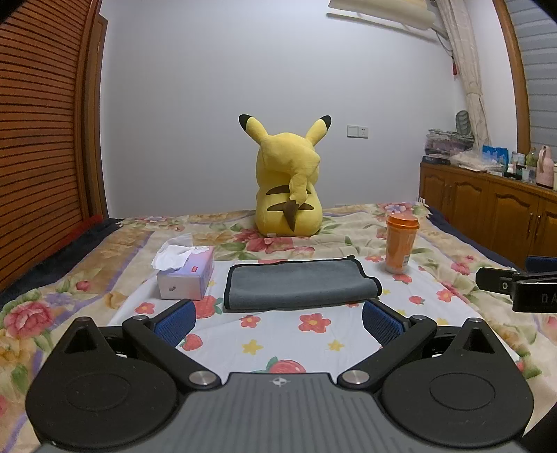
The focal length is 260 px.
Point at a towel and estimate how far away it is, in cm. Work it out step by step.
Location: (299, 284)
Edges: (224, 290), (377, 278)
Size in pixels = sqrt((377 - 224)^2 + (290 - 278)^2) = 153 px
Physical size: about 29.7 cm
Distance from the camera = focal length * physical size / size in pixels = 260 * 29.7 / 153 = 50.5 cm
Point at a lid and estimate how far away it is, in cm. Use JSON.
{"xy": [402, 221], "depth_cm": 53.1}
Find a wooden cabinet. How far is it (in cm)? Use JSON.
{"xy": [487, 206], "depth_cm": 116.9}
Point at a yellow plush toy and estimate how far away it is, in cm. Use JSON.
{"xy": [287, 188], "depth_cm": 83.8}
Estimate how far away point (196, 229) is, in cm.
96.1
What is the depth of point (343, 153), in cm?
179.1
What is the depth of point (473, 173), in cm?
125.7
